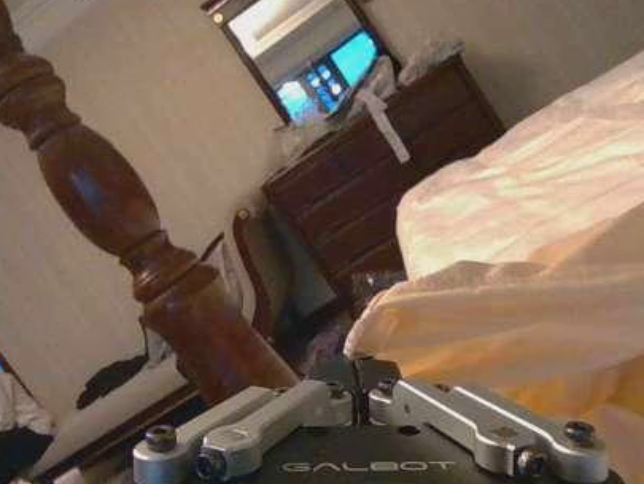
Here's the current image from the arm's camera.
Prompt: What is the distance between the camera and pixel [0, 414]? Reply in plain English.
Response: The depth at pixel [0, 414] is 3.19 metres.

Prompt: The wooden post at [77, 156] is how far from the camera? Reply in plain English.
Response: From where the picture was taken, the wooden post at [77, 156] is about 0.60 metres away.

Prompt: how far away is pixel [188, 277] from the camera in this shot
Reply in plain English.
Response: In camera coordinates, pixel [188, 277] has a depth of 0.62 metres.

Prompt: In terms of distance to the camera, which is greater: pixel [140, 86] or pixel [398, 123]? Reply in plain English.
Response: Depth comparison of pixel [140, 86] and pixel [398, 123]: the farther is pixel [140, 86].

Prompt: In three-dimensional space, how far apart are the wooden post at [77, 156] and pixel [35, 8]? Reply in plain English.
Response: Between the wooden post at [77, 156] and pixel [35, 8], the distance is 3.60 metres.

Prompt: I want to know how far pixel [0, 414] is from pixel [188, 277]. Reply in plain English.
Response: Pixel [0, 414] and pixel [188, 277] are 3.09 metres apart.

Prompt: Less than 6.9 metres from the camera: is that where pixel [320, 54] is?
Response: yes

